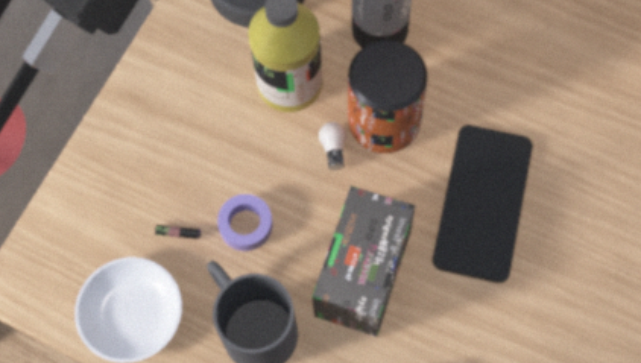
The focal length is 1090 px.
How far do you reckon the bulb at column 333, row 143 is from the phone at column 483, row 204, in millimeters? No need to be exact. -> 159 millimetres
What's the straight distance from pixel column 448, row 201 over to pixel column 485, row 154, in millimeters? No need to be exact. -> 63 millimetres
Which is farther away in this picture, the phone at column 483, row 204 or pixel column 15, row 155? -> The phone at column 483, row 204
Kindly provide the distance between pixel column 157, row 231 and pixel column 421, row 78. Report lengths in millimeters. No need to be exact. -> 298 millimetres
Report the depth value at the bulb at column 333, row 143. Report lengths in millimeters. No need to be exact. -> 1079 millimetres
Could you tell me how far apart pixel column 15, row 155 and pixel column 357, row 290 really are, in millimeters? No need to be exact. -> 322 millimetres
